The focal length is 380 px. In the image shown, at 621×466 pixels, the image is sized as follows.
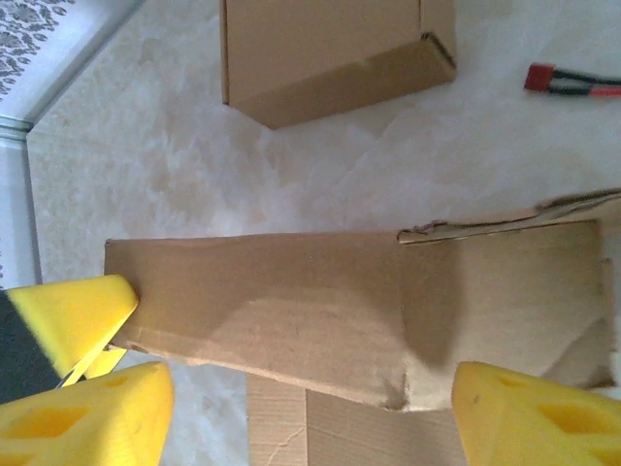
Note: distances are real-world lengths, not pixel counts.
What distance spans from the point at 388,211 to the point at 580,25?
0.14 m

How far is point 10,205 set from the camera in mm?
644

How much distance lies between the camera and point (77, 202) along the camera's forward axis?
1.738 feet

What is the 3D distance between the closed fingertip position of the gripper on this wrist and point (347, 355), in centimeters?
1.3

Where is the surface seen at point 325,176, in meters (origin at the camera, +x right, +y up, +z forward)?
(0.011, 0.046, 0.286)

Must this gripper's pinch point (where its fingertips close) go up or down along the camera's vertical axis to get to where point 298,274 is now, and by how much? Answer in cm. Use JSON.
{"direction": "up", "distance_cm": 2.5}

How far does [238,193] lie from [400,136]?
6.10 inches

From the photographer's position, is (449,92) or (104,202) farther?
(104,202)

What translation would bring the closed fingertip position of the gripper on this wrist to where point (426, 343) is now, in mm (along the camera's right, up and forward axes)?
(29, 8, 4)

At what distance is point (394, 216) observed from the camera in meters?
0.26

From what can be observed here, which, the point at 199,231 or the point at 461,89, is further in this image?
the point at 199,231

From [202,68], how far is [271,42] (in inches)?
5.84

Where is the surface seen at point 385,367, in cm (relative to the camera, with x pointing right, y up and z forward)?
(1.9, -3.3, 9.8)

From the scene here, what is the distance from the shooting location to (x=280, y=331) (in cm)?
11.4

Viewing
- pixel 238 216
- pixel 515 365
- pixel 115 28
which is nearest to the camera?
pixel 515 365

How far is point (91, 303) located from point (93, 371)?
7.0 centimetres

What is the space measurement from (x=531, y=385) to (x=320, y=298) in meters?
0.05

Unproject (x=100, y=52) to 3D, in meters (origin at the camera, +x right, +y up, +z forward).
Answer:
(-0.273, 0.239, 0.490)

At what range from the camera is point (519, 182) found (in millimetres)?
211

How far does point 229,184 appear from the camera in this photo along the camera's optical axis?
347mm

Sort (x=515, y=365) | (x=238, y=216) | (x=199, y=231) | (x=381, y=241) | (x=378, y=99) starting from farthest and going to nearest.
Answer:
(x=199, y=231)
(x=238, y=216)
(x=378, y=99)
(x=515, y=365)
(x=381, y=241)

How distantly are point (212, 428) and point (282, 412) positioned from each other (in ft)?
0.33

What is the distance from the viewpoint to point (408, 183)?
249 millimetres

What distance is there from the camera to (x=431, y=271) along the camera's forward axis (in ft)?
0.32

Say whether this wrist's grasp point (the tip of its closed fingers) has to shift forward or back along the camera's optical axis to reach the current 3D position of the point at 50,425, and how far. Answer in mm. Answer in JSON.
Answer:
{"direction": "back", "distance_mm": 22}

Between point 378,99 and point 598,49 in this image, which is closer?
point 598,49

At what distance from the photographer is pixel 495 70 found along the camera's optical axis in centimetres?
21.8
